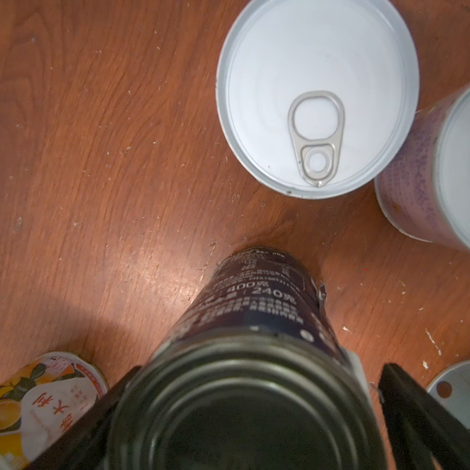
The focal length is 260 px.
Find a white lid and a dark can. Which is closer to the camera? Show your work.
White lid: pixel (299, 46), depth ~ 9.8 cm
Dark can: pixel (246, 394), depth ~ 5.9 cm
Compare the depths: 5.9 < 9.8
Closer to the camera: dark can
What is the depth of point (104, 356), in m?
0.182
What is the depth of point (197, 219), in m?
0.169
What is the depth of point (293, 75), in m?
0.100
